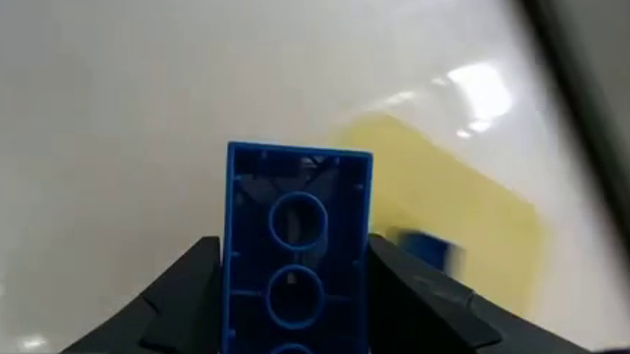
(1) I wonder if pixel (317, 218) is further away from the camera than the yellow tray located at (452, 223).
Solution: No.
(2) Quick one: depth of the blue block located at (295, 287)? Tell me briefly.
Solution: Looks like 9.3 cm.
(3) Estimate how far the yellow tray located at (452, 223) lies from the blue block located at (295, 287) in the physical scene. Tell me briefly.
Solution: Estimated: 23.8 cm.
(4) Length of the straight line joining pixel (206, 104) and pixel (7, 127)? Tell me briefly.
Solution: Straight line: 9.9 cm.
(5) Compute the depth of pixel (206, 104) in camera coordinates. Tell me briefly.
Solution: 25.3 cm.
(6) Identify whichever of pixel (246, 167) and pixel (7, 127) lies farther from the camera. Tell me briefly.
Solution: Pixel (7, 127) is deeper.
